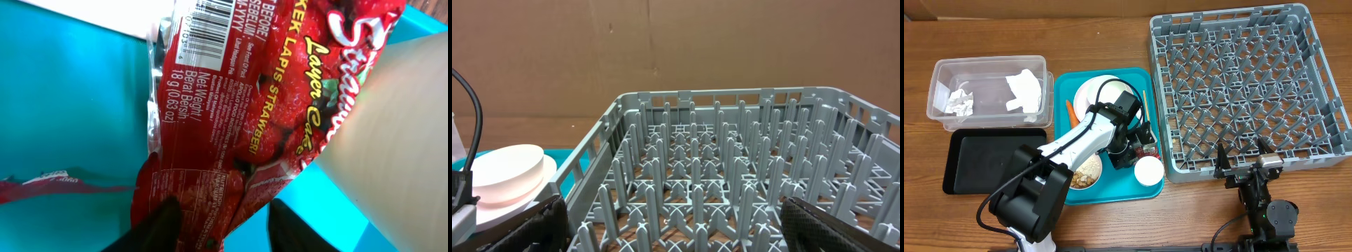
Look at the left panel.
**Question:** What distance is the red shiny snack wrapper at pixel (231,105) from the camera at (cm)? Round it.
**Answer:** approximately 8 centimetres

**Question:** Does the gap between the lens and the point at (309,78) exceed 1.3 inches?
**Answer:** yes

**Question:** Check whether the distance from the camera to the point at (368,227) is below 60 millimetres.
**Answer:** no

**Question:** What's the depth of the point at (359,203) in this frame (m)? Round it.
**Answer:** approximately 0.07 metres

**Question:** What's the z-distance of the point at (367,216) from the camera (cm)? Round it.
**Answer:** approximately 7 centimetres

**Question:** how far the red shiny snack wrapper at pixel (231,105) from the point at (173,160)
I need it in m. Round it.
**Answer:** approximately 0.03 metres

